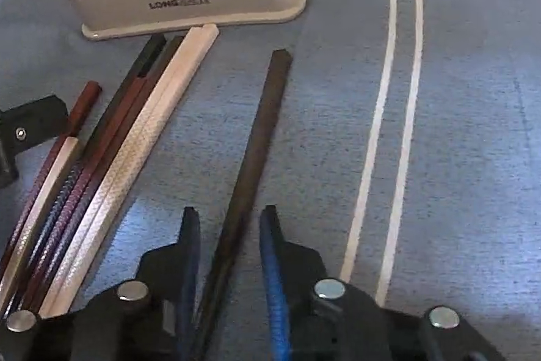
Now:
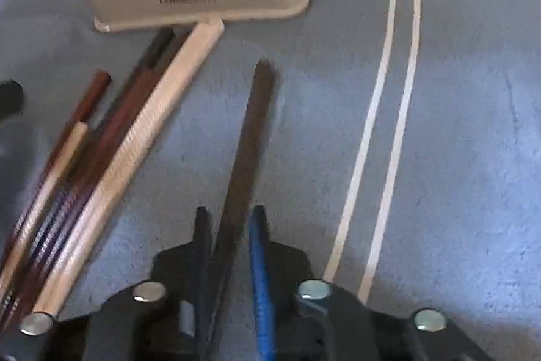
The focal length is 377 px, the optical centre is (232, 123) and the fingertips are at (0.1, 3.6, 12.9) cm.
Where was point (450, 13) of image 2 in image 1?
[453, 12]
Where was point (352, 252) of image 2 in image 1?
[365, 252]
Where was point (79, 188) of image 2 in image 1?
[75, 199]
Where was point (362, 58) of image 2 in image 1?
[364, 61]
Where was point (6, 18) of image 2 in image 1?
out of view
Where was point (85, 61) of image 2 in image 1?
[75, 71]
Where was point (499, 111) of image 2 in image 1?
[509, 113]
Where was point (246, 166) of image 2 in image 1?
[250, 172]
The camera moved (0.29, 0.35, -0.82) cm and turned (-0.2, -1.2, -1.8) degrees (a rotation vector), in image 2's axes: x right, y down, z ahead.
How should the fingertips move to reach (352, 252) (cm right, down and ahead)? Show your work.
Match in image 1: (365, 252)
Lens distortion: too large to triangulate
Depth by eye ≈ 12.5 cm
Right of the camera ≈ 4.3 cm
Down from the camera ≈ 4.6 cm
From the fingertips = (right, down, depth) - fingertips = (4.3, 4.6, 12.5) - (0.1, 3.6, 12.9) = (4.2, 1.0, -0.4) cm
Between the fingers? maybe
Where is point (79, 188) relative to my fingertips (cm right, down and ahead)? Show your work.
Match in image 1: (75, 199)
Lens distortion: too large to triangulate
Depth by eye ≈ 16.1 cm
Right of the camera ≈ -7.0 cm
Down from the camera ≈ 3.0 cm
From the fingertips = (right, down, depth) - fingertips = (-7.0, 3.0, 16.1) - (0.1, 3.6, 12.9) = (-7.1, -0.6, 3.2) cm
Between the fingers? no
